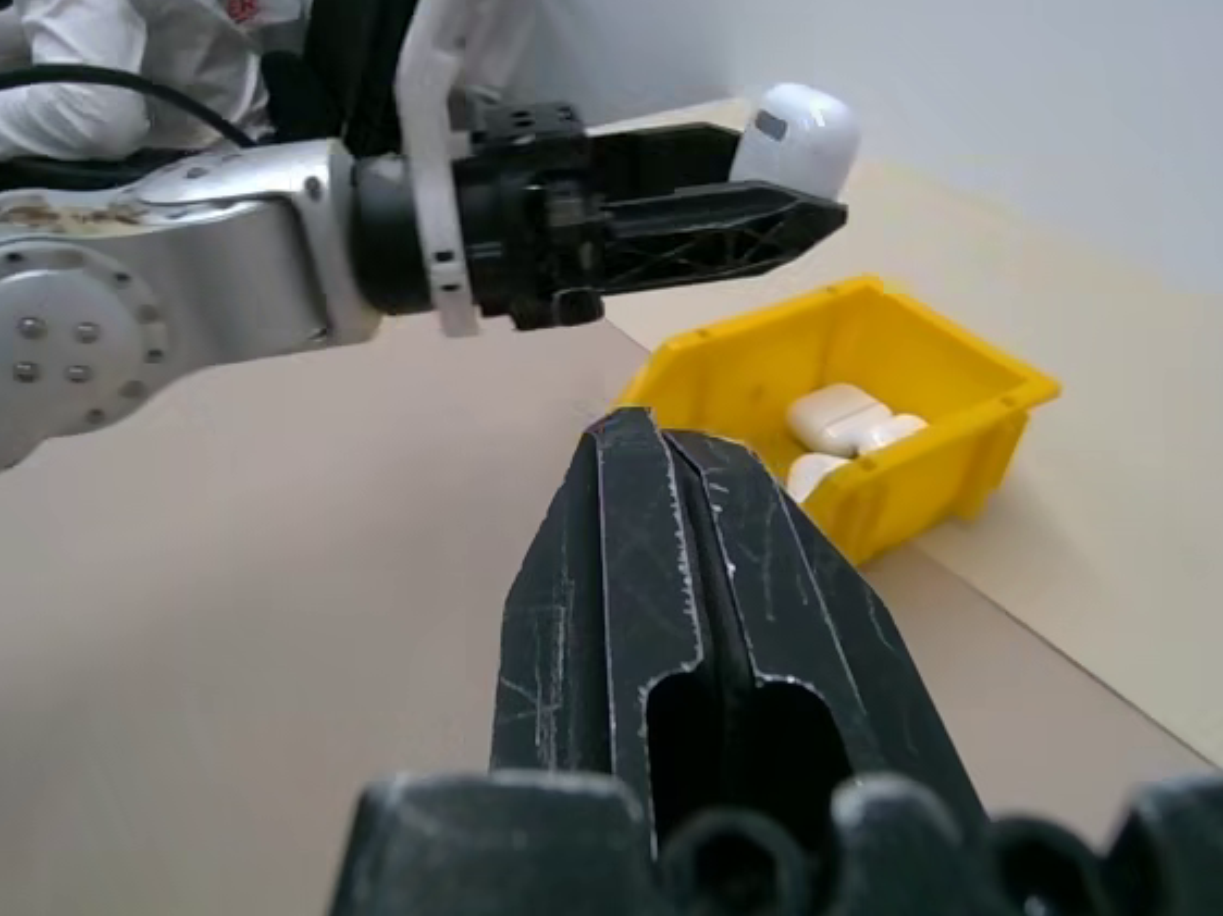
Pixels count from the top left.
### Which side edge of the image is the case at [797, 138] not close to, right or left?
Left.

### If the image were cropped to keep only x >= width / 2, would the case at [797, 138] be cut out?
No.

